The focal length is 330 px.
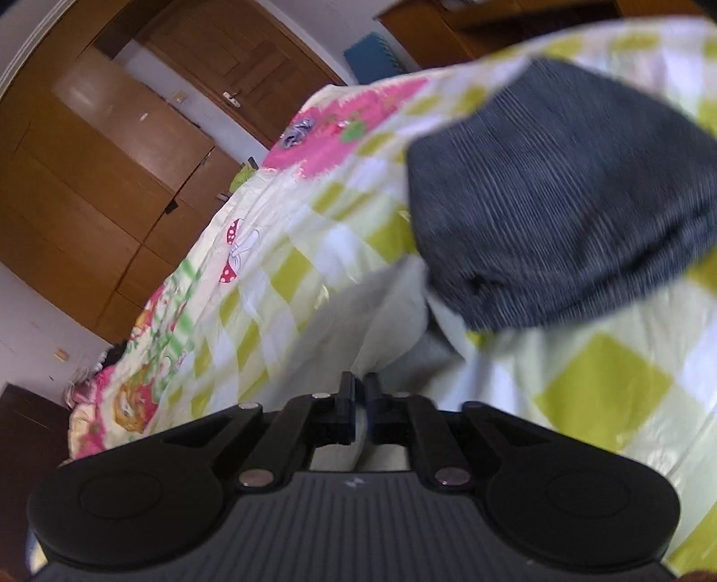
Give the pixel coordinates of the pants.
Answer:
(381, 314)

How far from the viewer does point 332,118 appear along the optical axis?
781 millimetres

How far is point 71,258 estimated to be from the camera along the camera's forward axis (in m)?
1.689

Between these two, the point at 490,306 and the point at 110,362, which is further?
the point at 110,362

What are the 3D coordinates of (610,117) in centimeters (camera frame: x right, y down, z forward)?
(17.9, -12.7, 15.4)

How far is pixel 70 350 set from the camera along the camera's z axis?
1631mm

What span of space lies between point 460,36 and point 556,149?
106.6 centimetres

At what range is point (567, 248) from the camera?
0.498 ft

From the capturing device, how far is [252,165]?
185.0 centimetres

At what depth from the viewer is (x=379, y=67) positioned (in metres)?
1.910

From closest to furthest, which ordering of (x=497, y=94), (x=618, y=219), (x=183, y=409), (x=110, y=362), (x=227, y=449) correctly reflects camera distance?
(x=227, y=449) < (x=618, y=219) < (x=497, y=94) < (x=183, y=409) < (x=110, y=362)

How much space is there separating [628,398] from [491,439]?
0.105m

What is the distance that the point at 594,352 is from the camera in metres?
0.135

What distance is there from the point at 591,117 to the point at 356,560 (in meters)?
0.267

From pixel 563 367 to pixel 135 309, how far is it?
251.3 cm

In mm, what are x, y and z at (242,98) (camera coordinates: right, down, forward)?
(-869, -1583, 2199)

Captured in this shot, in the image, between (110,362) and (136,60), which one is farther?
(136,60)

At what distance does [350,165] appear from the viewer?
48.9 centimetres

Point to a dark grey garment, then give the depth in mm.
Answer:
(560,202), 161 mm
